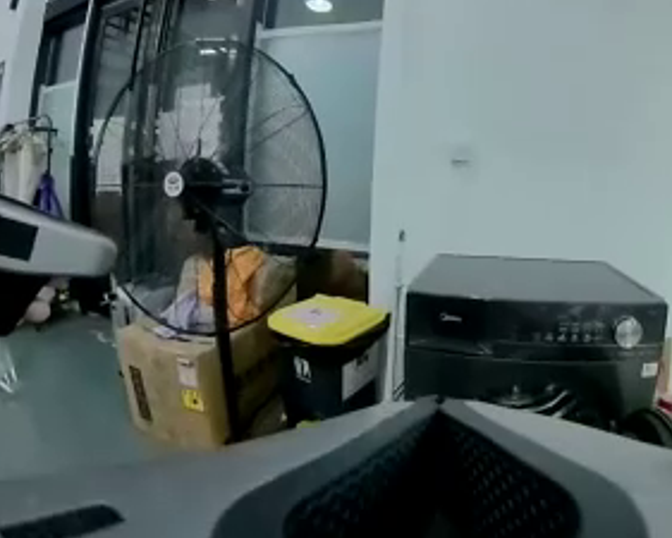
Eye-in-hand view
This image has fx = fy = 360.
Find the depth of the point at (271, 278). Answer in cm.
171.6 centimetres or so.
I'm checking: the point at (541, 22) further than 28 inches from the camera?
yep
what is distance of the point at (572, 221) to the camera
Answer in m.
Close to 1.258 metres.
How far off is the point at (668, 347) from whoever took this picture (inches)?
It's about 46.5 inches away.
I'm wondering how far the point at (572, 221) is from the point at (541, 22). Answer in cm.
approx 87.5 centimetres
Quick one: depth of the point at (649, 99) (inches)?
It's 40.3 inches away.
